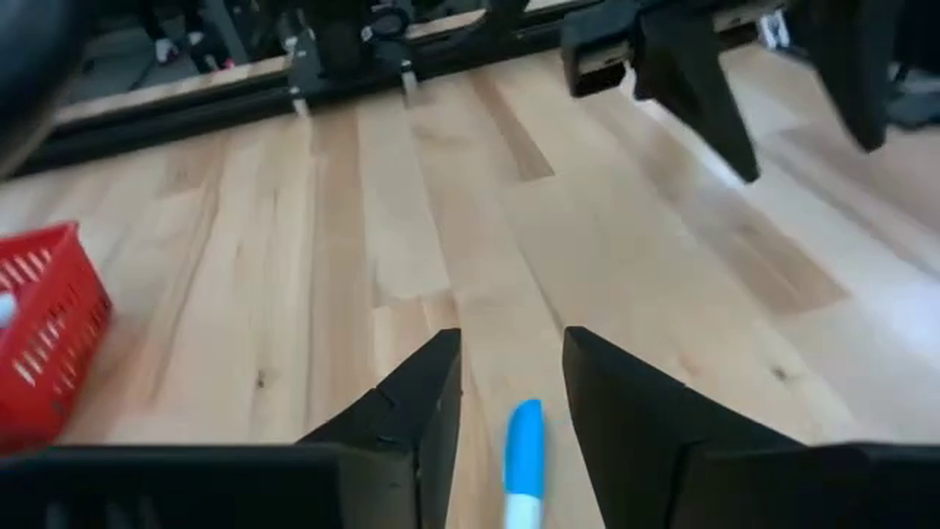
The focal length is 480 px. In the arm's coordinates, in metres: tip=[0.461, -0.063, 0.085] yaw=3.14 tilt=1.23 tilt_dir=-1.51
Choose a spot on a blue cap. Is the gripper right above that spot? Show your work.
Blue cap: pixel (525, 447)
Going straight down, the gripper lands at: (550, 509)
Error right in the picture ≈ -0.006 m
Error up in the picture ≈ 0.021 m
Picture right, in the arm's axes = (cos(yaw), sin(yaw)) = (cos(3.14), sin(3.14)) = (-1.000, 0.002)
Picture up, in the arm's axes = (-sin(yaw), cos(yaw)) = (-0.002, -1.000)
Move = error right × picture right + error up × picture up = -0.006 × (-1.000, 0.002) + 0.021 × (-0.002, -1.000) = (0.006, -0.021) m
Goal = tip + move = (0.461, -0.063) + (0.006, -0.021) = (0.467, -0.084) m
Distance to move = √(0.006² + (-0.021)²) = 0.022 m
Lined up (within 0.02 m)? 0.022 ≥ 0.02, so no
